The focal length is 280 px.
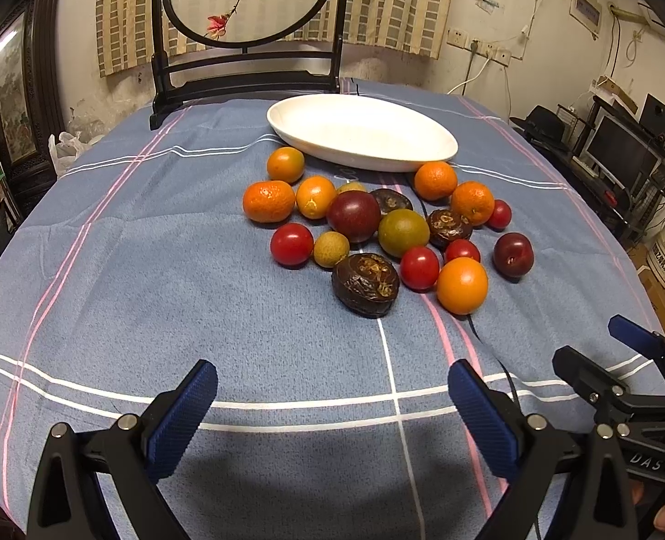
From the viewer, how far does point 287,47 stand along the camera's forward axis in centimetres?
87.0

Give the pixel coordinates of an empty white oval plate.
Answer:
(427, 155)

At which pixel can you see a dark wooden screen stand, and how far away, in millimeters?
(244, 75), 420 millimeters

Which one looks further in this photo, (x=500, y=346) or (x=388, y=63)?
(x=388, y=63)

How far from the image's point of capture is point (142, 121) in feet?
1.332

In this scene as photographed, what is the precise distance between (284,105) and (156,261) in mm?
293

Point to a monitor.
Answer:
(620, 153)

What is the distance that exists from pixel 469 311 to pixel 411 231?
0.229 feet

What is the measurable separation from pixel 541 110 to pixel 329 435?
1445 mm

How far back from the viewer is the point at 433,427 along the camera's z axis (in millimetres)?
131

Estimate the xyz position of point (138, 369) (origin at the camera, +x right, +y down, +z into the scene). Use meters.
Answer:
(-0.120, 0.060, 0.135)

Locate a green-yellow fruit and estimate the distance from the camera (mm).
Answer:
(403, 231), 196 mm

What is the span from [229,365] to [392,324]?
0.103m

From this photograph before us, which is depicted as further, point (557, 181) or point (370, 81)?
point (370, 81)

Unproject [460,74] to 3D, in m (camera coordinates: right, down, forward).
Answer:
(0.576, -0.892, 0.951)

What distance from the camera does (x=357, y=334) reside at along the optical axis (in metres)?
0.168

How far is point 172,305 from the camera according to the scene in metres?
0.169

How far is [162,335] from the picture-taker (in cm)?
15.3

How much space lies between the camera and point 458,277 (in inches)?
6.64

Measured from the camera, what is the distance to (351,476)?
112 millimetres

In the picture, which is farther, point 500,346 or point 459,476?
point 500,346

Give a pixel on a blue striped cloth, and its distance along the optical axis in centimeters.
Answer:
[153,281], 18.0 centimeters
